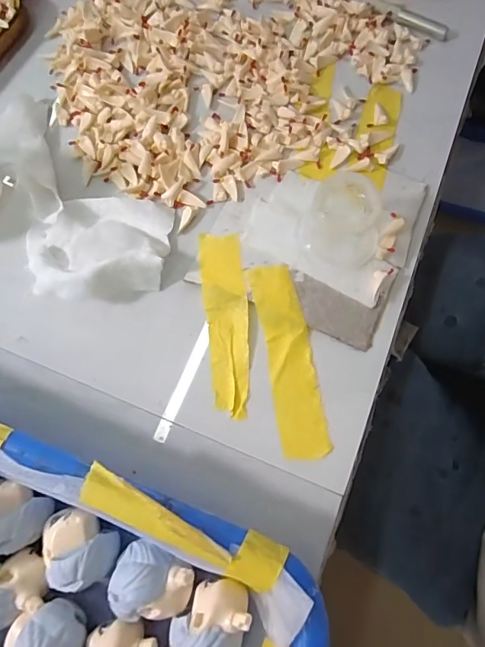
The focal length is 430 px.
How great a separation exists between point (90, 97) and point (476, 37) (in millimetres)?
223

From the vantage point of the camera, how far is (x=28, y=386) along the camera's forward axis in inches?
8.09

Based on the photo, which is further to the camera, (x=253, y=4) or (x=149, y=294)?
(x=253, y=4)

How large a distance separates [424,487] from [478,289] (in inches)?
6.20

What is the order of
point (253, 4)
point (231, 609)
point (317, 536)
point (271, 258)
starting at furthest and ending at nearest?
point (253, 4), point (271, 258), point (317, 536), point (231, 609)

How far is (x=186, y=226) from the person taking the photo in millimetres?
213

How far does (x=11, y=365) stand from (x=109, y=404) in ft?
0.162

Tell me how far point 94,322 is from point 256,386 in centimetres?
8.1

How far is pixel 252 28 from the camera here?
0.751 ft

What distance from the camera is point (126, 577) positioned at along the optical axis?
6.51 inches

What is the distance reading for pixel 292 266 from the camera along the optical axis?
0.661 feet

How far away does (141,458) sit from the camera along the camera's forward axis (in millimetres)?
195

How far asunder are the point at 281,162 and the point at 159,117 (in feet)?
0.228

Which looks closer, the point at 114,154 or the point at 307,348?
the point at 307,348

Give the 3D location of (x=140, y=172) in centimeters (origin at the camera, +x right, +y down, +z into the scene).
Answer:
(-5.1, -7.9, 21.8)

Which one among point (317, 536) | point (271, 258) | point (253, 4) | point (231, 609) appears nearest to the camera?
point (231, 609)

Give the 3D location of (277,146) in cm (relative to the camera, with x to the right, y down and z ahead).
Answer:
(1.8, -9.1, 21.0)

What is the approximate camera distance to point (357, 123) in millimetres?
218

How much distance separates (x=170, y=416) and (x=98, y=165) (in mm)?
132

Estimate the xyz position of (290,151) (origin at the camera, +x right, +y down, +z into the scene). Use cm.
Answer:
(2.5, -9.1, 21.4)

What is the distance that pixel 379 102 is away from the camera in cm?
22.0

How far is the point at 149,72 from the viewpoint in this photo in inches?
9.16
